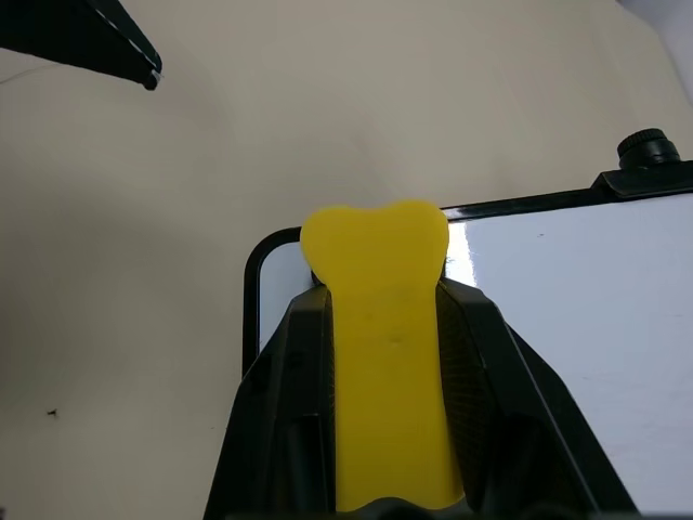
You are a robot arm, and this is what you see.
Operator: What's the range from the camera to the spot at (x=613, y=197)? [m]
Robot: 0.117 meters
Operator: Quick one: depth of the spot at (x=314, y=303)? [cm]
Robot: 8.6 centimeters
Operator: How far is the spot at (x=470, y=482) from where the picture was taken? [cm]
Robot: 6.8 centimeters
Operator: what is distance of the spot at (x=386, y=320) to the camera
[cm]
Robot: 9.0 centimeters
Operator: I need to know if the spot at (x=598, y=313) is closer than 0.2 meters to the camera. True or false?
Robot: true
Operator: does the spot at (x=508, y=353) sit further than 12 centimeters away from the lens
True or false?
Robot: false
